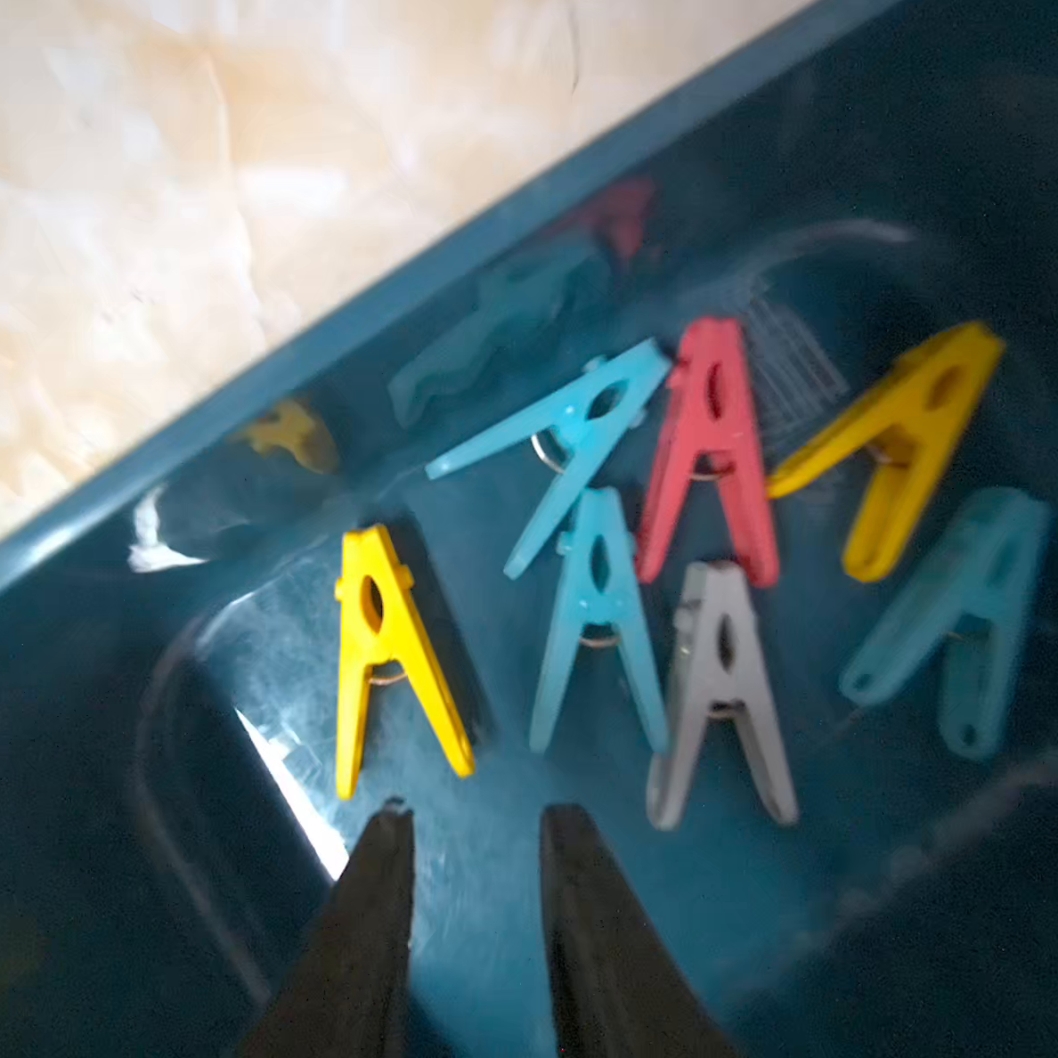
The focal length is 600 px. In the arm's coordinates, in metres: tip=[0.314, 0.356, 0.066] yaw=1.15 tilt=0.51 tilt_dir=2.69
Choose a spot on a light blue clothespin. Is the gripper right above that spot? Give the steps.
Light blue clothespin: pixel (966, 597)
Spot straight below the gripper: (483, 757)
Gap right in the image: about 0.110 m
Gap up in the image: about 0.037 m
Image right, in the arm's axes = (cos(yaw), sin(yaw)) = (cos(1.15), sin(1.15)) = (0.408, 0.913)
Image up, in the arm's axes = (-sin(yaw), cos(yaw)) = (-0.913, 0.408)
Move = gap right * image right + gap up * image up = 0.110 * (0.408, 0.913) + 0.037 * (-0.913, 0.408) = (0.011, 0.116) m
New position = tip + move = (0.314, 0.356) + (0.011, 0.116) = (0.325, 0.472) m
Distance to move = sqrt(0.011^2 + 0.116^2) = 0.117 m
Lined up (within 0.02 m)? 0.117 >= 0.02, so no
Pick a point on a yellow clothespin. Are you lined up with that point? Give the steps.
Yellow clothespin: pixel (907, 419)
Spot straight below the gripper: (483, 757)
Gap right in the image: about 0.096 m
Gap up in the image: about 0.075 m
Image right, in the arm's axes = (cos(yaw), sin(yaw)) = (cos(1.15), sin(1.15)) = (0.408, 0.913)
Image up, in the arm's axes = (-sin(yaw), cos(yaw)) = (-0.913, 0.408)
Move = gap right * image right + gap up * image up = 0.096 * (0.408, 0.913) + 0.075 * (-0.913, 0.408) = (-0.029, 0.118) m
New position = tip + move = (0.314, 0.356) + (-0.029, 0.118) = (0.285, 0.474) m
Distance to move = sqrt((-0.029)^2 + 0.118^2) = 0.122 m
Lined up (within 0.02 m)? 0.122 >= 0.02, so no
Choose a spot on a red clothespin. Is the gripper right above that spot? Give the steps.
Red clothespin: pixel (711, 410)
Spot straight below the gripper: (483, 757)
Gap right in the image: about 0.051 m
Gap up in the image: about 0.077 m
Image right, in the arm's axes = (cos(yaw), sin(yaw)) = (cos(1.15), sin(1.15)) = (0.408, 0.913)
Image up, in the arm's axes = (-sin(yaw), cos(yaw)) = (-0.913, 0.408)
Move = gap right * image right + gap up * image up = 0.051 * (0.408, 0.913) + 0.077 * (-0.913, 0.408) = (-0.049, 0.078) m
New position = tip + move = (0.314, 0.356) + (-0.049, 0.078) = (0.265, 0.434) m
Distance to move = sqrt((-0.049)^2 + 0.078^2) = 0.092 m
Lined up (within 0.02 m)? 0.092 >= 0.02, so no
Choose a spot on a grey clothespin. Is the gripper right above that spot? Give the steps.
Grey clothespin: pixel (717, 682)
Spot straight below the gripper: (483, 757)
Gap right in the image: about 0.053 m
Gap up in the image: about 0.018 m
Image right, in the arm's axes = (cos(yaw), sin(yaw)) = (cos(1.15), sin(1.15)) = (0.408, 0.913)
Image up, in the arm's axes = (-sin(yaw), cos(yaw)) = (-0.913, 0.408)
Move = gap right * image right + gap up * image up = 0.053 * (0.408, 0.913) + 0.018 * (-0.913, 0.408) = (0.005, 0.056) m
New position = tip + move = (0.314, 0.356) + (0.005, 0.056) = (0.319, 0.412) m
Distance to move = sqrt(0.005^2 + 0.056^2) = 0.056 m
Lined up (within 0.02 m)? 0.056 >= 0.02, so no
